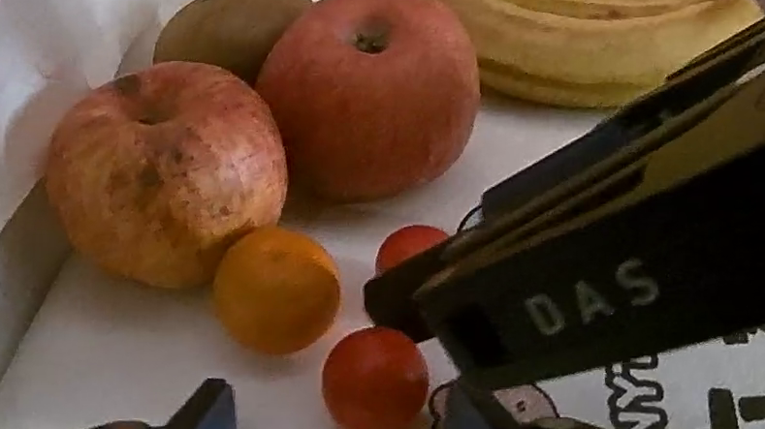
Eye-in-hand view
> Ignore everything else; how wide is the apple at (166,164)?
2.5 inches
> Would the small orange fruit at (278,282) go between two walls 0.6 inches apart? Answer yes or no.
no
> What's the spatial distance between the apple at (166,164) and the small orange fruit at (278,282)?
1.6 inches
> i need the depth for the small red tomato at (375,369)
6.2 inches
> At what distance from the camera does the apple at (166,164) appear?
6.8 inches
